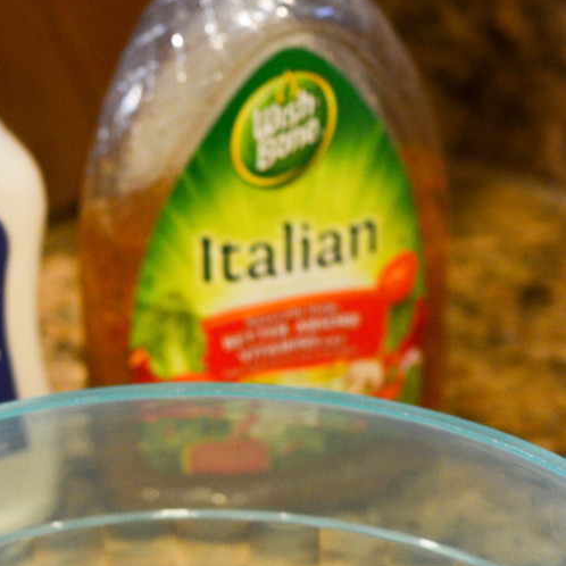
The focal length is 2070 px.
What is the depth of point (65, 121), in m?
0.757
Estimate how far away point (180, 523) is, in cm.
54.7
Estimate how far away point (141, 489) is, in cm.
54.8
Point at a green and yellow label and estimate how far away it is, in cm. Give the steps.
Location: (286, 247)
Edge pixels: (266, 380), (318, 58)
Apparent size = sqrt((318 - 266)^2 + (380 - 58)^2) = 326 px
True size ≈ 9.5 cm
Distance = focal length * true size / apparent size = 2070 * 9.5 / 326 = 60.3 cm
